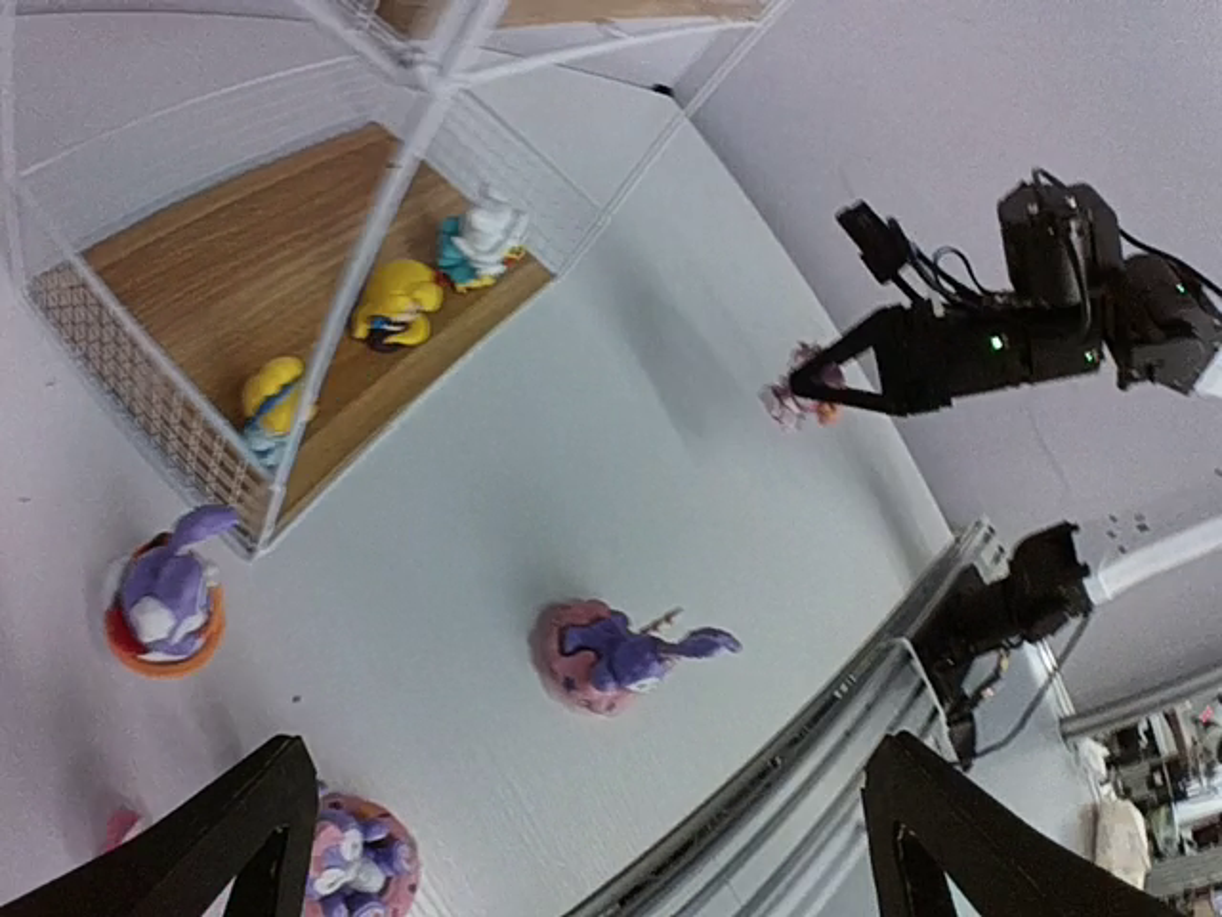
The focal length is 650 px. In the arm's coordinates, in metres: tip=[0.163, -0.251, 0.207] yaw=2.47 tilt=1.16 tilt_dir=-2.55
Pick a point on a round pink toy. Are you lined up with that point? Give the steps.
Round pink toy: pixel (596, 663)
Where the gripper would land if lowered vertically: (317, 804)
Gap right in the image ≈ 0.119 m
Gap up in the image ≈ 0.082 m
Image right, in the arm's axes = (cos(yaw), sin(yaw)) = (cos(2.47), sin(2.47)) = (-0.783, 0.622)
Image up, in the arm's axes = (-sin(yaw), cos(yaw)) = (-0.622, -0.783)
Move = gap right · image right + gap up · image up = 0.119 · (-0.783, 0.622) + 0.082 · (-0.622, -0.783) = (-0.144, 0.010) m
Target = tip + move = (0.163, -0.251) + (-0.144, 0.010) = (0.019, -0.241) m
Distance to move = √((-0.144)² + 0.010²) = 0.144 m
Lined up (within 0.02 m)? 0.144 ≥ 0.02, so no
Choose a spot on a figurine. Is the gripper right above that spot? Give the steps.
Figurine: pixel (401, 291)
Where the gripper would land if lowered vertically: (317, 804)
Gap right in the image ≈ -0.023 m (measured parallel to the ground, though from here the point appears right of the landing spot)
Gap up in the image ≈ 0.232 m
Image right, in the arm's axes = (cos(yaw), sin(yaw)) = (cos(2.47), sin(2.47)) = (-0.783, 0.622)
Image up, in the arm's axes = (-sin(yaw), cos(yaw)) = (-0.622, -0.783)
Move = gap right · image right + gap up · image up = -0.023 · (-0.783, 0.622) + 0.232 · (-0.622, -0.783) = (-0.126, -0.196) m
Target = tip + move = (0.163, -0.251) + (-0.126, -0.196) = (0.037, -0.447) m
Distance to move = √((-0.126)² + (-0.196)²) = 0.233 m
Lined up (within 0.02 m)? 0.233 ≥ 0.02, so no
